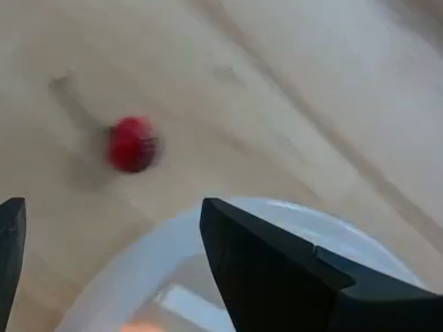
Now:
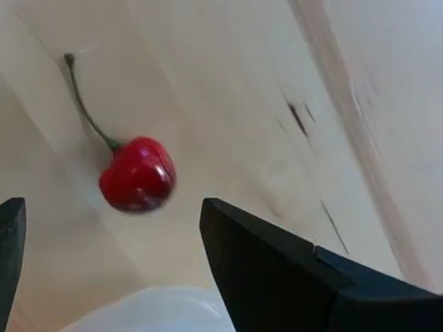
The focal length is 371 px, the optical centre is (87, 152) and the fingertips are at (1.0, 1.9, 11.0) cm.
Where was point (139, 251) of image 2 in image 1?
[148, 202]
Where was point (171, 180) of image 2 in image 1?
[159, 143]
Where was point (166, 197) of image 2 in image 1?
[158, 156]
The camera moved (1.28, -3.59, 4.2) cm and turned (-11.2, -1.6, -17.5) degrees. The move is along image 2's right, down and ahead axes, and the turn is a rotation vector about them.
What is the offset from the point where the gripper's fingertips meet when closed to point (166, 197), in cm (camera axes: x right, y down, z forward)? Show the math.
Same point in image 1: (158, 156)
Lens distortion: small
Corrected for the turn = (158, 156) rotated by (11.2, 1.6, 17.5) degrees = (176, 107)
Shift in y = 107 - 197 = -90 px
Pixels from centre = 107 - 152 = -45 px
Depth = (focal length · move down - pixels from centre · move ahead) / shift = (371 · (-3.59) - (-45) · 4.2) / (-90) = (-1331.89 - (-189)) / (-90) = -1142.89 / (-90) = 12.7 cm
Right of the camera = (x - centre x) · depth / focal length = (166 - 87) · 12.7 / 371 = 2.7 cm
Down from the camera = (y - centre y) · depth / focal length = (197 - 152) · 12.7 / 371 = 1.5 cm
From the fingertips = (right, down, depth) - fingertips = (2.7, 1.5, 12.7) - (1.0, 1.9, 11.0) = (1.7, -0.4, 1.7) cm
Would the fingertips close on that exact spot? no
